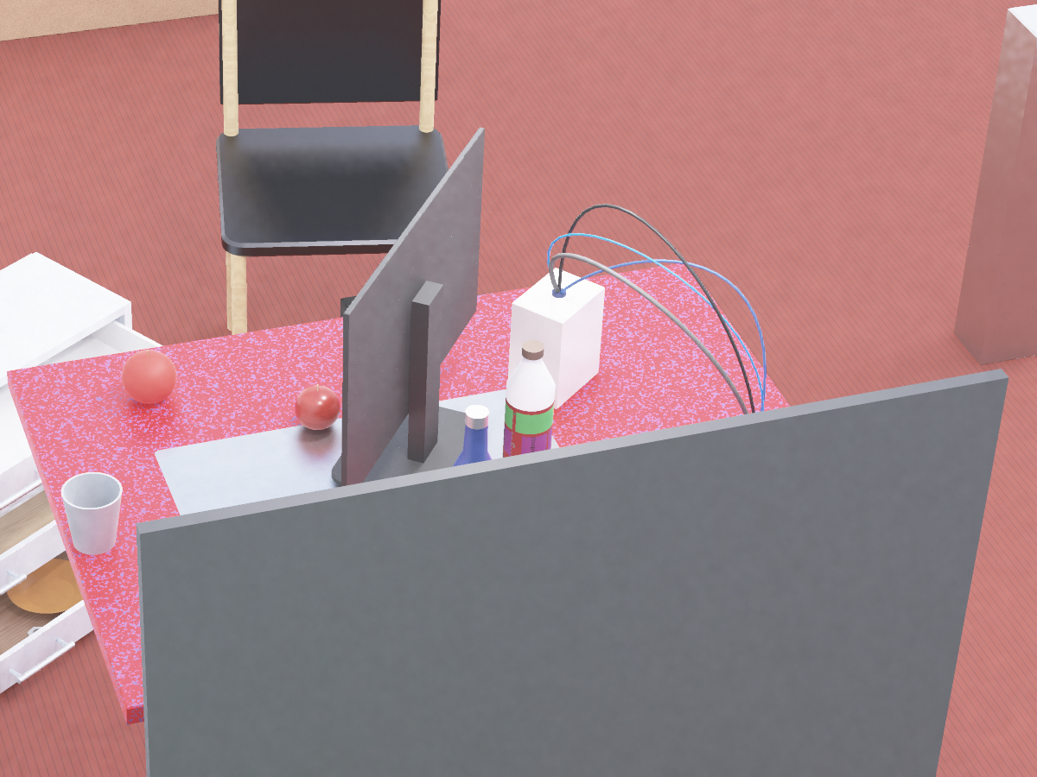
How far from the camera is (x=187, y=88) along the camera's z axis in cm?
649.8

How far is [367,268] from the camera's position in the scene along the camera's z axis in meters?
5.93

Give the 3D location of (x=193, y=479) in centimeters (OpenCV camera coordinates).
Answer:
(-45.5, 12.7, 393.6)

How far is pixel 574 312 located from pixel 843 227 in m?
2.21

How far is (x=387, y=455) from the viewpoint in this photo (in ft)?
13.08

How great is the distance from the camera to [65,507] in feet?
12.33

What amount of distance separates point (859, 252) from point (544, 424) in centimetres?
229.1

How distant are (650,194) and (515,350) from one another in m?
2.17

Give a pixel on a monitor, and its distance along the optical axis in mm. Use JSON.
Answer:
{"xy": [412, 336], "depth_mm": 3855}

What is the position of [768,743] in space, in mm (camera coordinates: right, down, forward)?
(332, 472, 3740)

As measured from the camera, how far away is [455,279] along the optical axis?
13.148ft

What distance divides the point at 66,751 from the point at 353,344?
137.7 centimetres

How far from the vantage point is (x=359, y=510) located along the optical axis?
3.26 meters

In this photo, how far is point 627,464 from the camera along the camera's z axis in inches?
132.42

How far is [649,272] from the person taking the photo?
173.89 inches

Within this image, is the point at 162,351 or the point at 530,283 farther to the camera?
the point at 530,283

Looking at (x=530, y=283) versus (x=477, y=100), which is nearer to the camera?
(x=530, y=283)

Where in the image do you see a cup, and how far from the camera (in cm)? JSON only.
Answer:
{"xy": [92, 511], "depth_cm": 373.6}

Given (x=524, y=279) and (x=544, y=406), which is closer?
(x=544, y=406)
